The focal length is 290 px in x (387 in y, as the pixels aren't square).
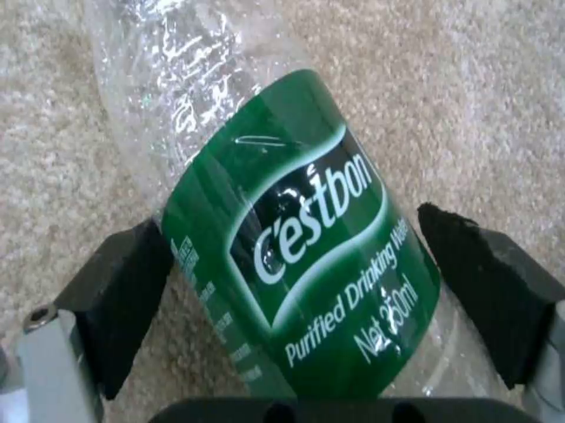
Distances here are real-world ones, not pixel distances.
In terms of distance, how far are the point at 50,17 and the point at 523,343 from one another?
170mm

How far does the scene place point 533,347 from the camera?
0.252 feet

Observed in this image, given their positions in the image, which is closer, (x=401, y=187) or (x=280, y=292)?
(x=280, y=292)

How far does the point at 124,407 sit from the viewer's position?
0.304 ft

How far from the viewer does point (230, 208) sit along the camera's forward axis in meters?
0.07

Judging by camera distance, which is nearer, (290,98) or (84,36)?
(290,98)

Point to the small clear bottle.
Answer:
(300, 247)

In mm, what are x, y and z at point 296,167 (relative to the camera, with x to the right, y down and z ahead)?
(3, -8, 68)

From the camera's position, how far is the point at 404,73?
0.430 feet

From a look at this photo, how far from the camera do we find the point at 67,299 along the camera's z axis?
0.07 m

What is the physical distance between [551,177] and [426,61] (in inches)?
3.06

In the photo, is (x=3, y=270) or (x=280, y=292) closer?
(x=280, y=292)

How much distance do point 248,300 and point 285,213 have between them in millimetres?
18

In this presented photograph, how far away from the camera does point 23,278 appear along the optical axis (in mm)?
90

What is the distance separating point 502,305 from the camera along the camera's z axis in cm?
8.4

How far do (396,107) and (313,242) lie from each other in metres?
0.09

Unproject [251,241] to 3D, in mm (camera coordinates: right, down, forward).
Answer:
(-8, 5, 68)

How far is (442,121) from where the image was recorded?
133 mm
